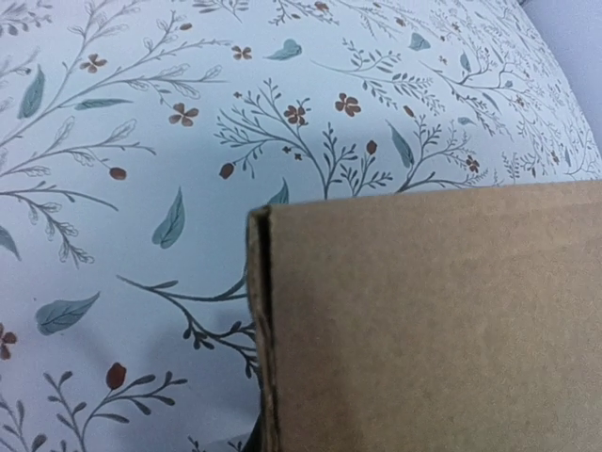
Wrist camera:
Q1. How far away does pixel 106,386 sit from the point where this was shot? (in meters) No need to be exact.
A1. I'd say 0.10 meters.

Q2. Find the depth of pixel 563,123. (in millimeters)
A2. It's roughly 326 millimeters from the lens.

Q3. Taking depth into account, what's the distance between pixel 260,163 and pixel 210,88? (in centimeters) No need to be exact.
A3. It comes to 5 centimeters.

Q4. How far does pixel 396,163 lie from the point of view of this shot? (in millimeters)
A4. I'd say 179 millimeters.

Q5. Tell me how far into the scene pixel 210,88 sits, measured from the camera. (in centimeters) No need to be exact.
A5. 15 centimeters or so.

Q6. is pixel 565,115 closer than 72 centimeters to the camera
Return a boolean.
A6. true

